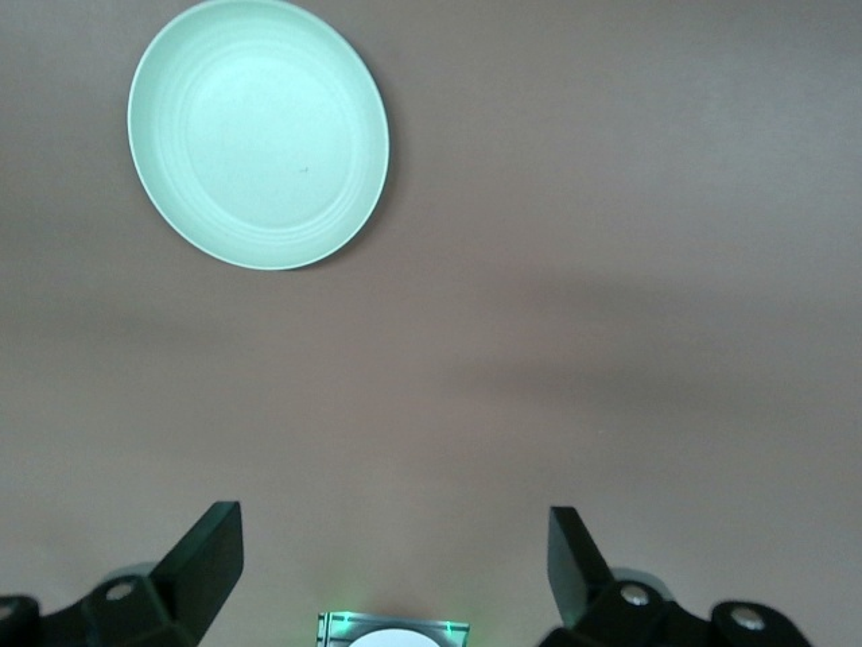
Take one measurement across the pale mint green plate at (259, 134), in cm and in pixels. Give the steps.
Real span ≈ 22.5 cm
Edge pixels: (129, 134), (387, 134)
Span in pixels = 387 - 129 = 258 px
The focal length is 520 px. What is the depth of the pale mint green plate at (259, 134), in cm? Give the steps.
Distance = focal length × real span / span in pixels = 520 × 22.5 / 258 = 45.3 cm
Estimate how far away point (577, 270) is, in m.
0.519
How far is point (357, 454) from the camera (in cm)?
58.3
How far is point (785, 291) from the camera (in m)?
0.530
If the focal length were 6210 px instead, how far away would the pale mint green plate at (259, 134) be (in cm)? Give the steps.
Distance = focal length × real span / span in pixels = 6210 × 22.5 / 258 = 541.6 cm
